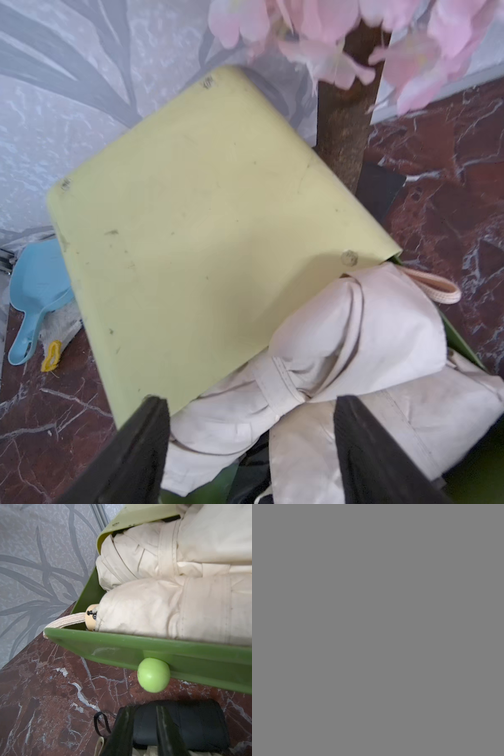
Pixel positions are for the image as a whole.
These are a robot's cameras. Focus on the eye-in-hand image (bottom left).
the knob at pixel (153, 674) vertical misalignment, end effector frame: Up: 2.1 cm.
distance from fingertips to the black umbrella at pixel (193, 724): 11.9 cm.
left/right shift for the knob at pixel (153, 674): Right: 0.6 cm.
